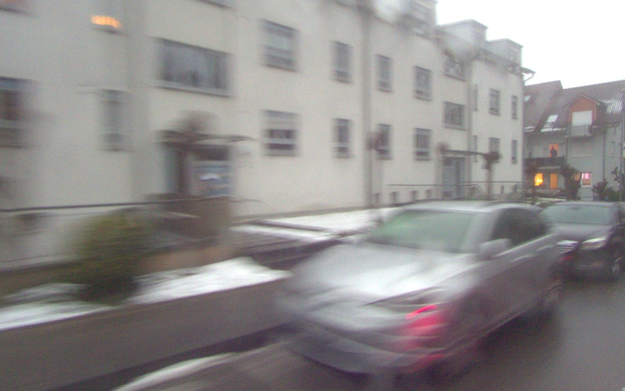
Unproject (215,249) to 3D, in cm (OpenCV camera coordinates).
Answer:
(-172, 93, 712)

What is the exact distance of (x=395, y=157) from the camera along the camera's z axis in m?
17.0

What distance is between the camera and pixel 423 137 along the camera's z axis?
18643 millimetres

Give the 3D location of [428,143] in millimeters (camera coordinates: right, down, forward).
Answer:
(5611, -2425, 19126)

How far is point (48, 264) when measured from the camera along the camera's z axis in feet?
17.7

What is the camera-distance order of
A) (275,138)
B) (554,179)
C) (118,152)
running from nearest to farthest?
1. (118,152)
2. (275,138)
3. (554,179)

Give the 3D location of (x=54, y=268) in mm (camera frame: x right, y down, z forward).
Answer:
(-3534, 960, 5484)

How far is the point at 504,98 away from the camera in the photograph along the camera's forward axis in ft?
78.6

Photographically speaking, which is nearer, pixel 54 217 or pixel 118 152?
pixel 54 217

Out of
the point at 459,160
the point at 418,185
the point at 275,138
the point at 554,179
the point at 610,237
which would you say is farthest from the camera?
the point at 554,179

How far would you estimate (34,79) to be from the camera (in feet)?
28.6

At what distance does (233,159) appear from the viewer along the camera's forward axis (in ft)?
39.6

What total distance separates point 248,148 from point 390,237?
8356mm

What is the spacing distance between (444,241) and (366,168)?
419 inches

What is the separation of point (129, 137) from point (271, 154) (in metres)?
4.31

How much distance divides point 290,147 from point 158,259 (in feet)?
25.5

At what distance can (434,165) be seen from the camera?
19.1 m

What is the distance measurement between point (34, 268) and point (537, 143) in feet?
145

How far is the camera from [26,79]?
870 cm

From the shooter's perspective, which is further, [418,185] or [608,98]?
[608,98]

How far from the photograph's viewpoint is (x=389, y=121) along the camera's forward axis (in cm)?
1673

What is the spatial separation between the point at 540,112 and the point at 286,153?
36453 millimetres
